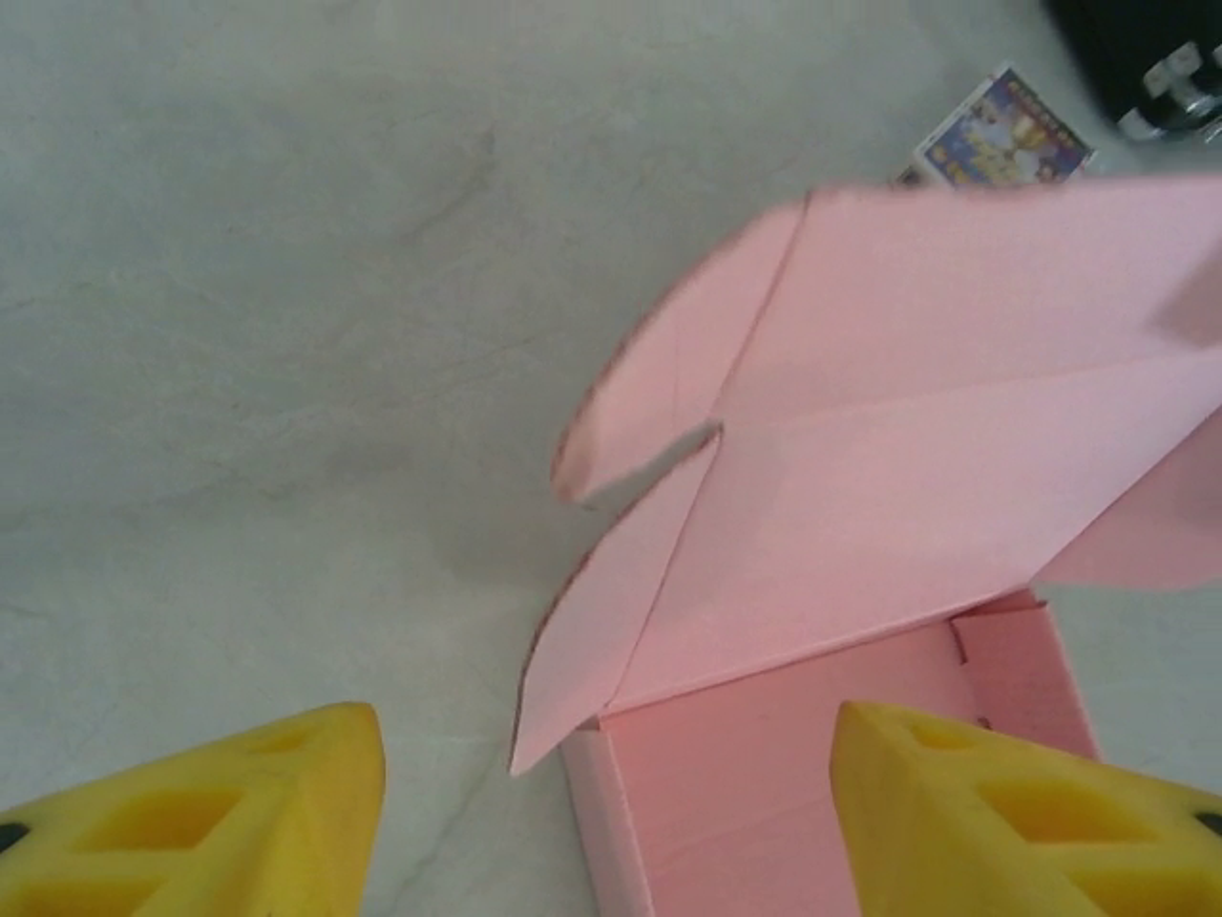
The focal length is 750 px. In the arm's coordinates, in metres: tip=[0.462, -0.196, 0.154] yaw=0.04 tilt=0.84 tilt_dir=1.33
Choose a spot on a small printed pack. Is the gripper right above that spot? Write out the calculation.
Small printed pack: pixel (997, 134)
Going straight down, the gripper lands at: (467, 735)
Gap right in the picture: about 0.210 m
Gap up in the picture: about 0.240 m
Picture right, in the arm's axes = (cos(yaw), sin(yaw)) = (cos(0.04), sin(0.04)) = (0.999, 0.040)
Picture up, in the arm's axes = (-sin(yaw), cos(yaw)) = (-0.040, 0.999)
Move = gap right * picture right + gap up * picture up = 0.210 * (0.999, 0.040) + 0.240 * (-0.040, 0.999) = (0.200, 0.248) m
New position = tip + move = (0.462, -0.196) + (0.200, 0.248) = (0.662, 0.052) m
Distance to move = sqrt(0.200^2 + 0.248^2) = 0.319 m
Lined up (within 0.02 m)? 0.319 >= 0.02, so no
